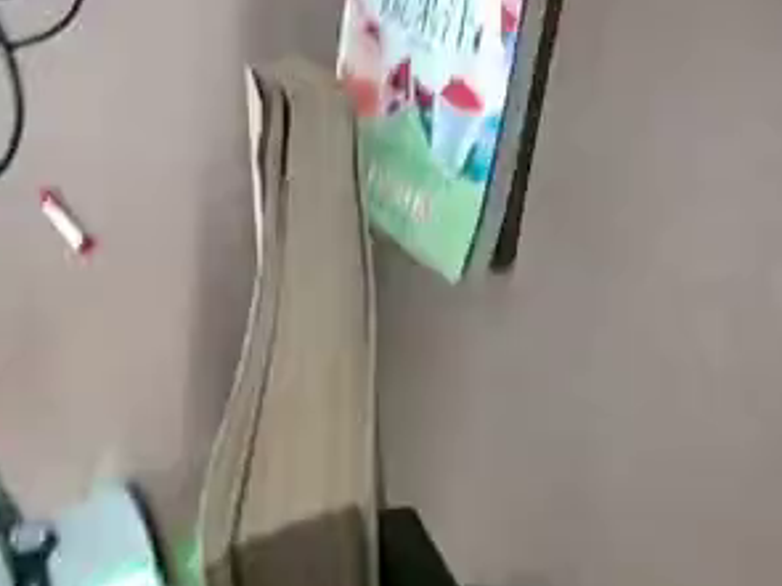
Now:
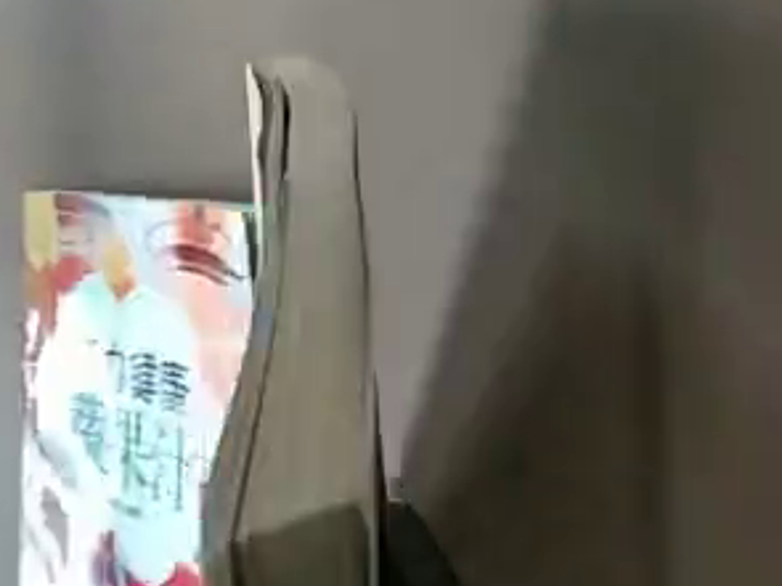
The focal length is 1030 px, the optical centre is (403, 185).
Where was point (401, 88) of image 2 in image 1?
out of view
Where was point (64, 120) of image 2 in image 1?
out of view
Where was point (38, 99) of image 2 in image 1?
out of view
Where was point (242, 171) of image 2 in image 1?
out of view
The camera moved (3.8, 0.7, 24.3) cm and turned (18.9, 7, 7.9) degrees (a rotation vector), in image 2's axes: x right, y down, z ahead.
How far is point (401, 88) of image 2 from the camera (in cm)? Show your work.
Same point in image 1: out of view, so can't triangulate
Estimated depth ≈ 29.9 cm
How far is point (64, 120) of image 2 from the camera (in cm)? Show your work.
Same point in image 1: out of view, so can't triangulate
Estimated depth ≈ 43.6 cm
